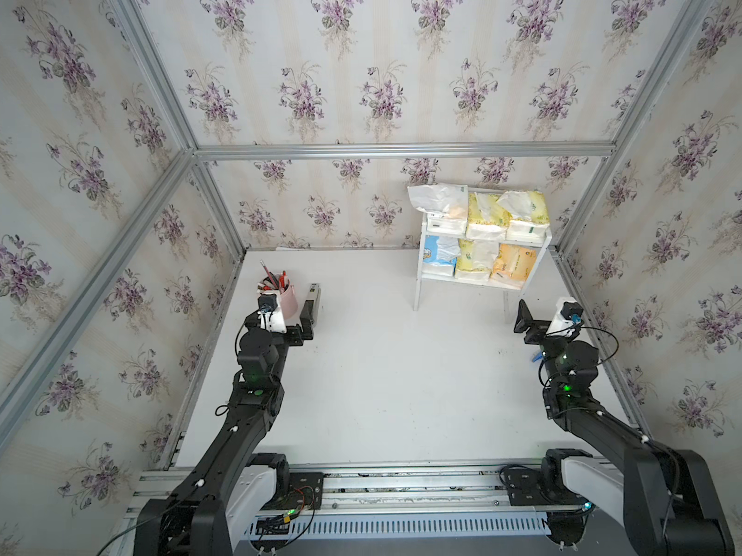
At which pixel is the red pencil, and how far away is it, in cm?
(271, 274), 99.2 cm
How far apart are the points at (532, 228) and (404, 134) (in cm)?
45.4
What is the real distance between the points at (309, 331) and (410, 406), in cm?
33.3
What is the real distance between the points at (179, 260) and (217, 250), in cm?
20.4
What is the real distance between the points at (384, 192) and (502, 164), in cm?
37.6
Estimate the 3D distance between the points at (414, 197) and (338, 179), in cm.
35.1
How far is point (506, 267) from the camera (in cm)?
91.4
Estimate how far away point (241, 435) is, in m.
0.52
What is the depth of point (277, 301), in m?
0.69
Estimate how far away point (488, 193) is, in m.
0.83
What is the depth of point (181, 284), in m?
0.94
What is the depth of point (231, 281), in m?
1.19
